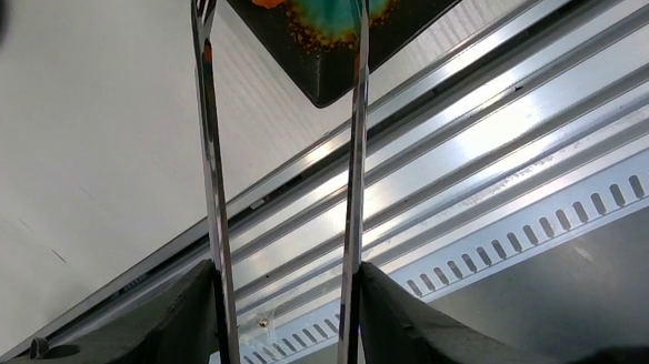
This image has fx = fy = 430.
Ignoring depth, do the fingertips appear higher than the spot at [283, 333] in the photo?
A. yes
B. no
A
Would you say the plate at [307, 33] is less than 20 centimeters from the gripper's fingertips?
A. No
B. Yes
B
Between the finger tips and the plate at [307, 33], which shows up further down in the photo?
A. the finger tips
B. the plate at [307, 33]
A
